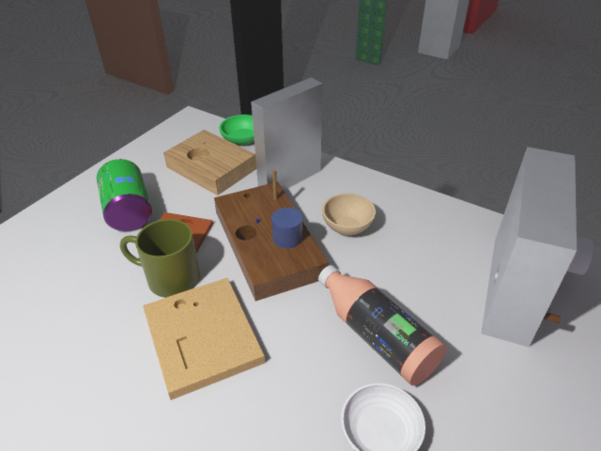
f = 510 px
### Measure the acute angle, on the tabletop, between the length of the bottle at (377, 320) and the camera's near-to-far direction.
38°

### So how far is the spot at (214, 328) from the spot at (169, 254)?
16.2cm

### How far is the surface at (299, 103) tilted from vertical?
0°

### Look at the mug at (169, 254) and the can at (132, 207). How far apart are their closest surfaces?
7.8cm

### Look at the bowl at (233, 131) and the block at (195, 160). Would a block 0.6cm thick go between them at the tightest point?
Yes

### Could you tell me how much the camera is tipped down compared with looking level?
42°

